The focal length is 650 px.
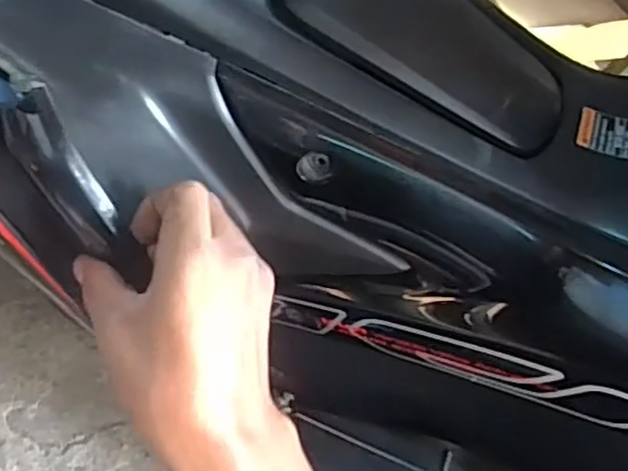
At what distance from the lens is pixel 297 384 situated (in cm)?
67.9

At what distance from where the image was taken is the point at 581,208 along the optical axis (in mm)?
425

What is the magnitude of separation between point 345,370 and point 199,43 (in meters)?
0.393

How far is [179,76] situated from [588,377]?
1.026 ft

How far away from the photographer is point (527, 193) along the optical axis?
0.425 meters

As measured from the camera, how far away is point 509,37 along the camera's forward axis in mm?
486

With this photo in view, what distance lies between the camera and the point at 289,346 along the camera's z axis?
0.681 metres

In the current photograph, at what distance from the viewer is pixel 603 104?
1.553 feet

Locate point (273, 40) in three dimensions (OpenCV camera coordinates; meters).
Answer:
(-0.026, -0.124, 0.393)

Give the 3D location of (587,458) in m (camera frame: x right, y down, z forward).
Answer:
(0.212, 0.168, 0.584)

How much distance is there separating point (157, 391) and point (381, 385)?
0.414 metres

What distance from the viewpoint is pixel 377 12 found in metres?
0.426

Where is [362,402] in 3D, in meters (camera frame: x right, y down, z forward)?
(0.042, 0.152, 0.669)

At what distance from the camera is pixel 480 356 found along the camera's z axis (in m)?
0.486

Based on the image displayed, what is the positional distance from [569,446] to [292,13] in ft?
1.385

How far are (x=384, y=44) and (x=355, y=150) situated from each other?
0.077 metres

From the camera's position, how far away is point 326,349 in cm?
67.6

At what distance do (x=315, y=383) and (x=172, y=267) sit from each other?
41.9 cm
